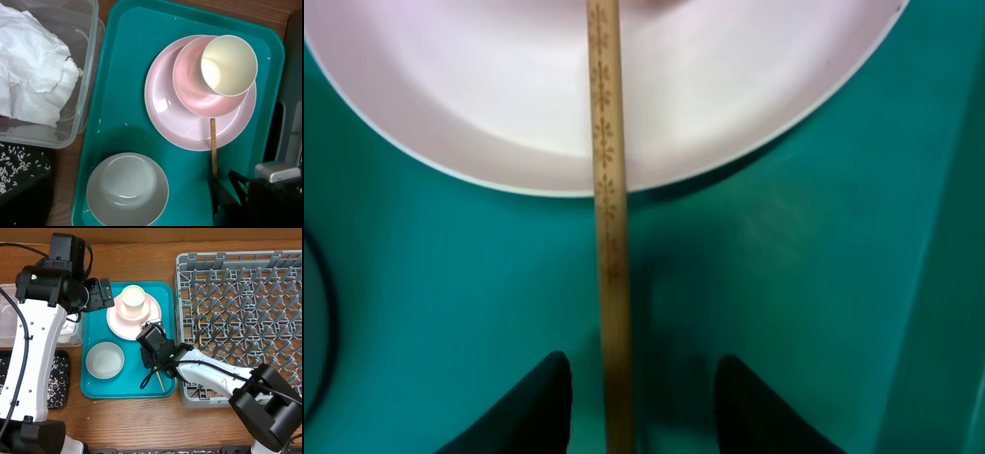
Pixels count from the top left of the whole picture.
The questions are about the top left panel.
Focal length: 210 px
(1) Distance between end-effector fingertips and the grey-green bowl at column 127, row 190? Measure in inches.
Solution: 10.5 in.
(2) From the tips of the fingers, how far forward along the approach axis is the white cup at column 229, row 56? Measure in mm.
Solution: 227 mm.
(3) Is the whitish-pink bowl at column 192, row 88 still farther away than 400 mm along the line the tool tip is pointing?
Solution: No.
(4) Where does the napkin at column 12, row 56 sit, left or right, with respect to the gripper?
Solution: Left.
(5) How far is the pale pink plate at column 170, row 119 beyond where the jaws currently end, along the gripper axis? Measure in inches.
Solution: 9.1 in.
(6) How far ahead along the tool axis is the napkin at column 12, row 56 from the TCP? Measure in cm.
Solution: 20.6 cm.
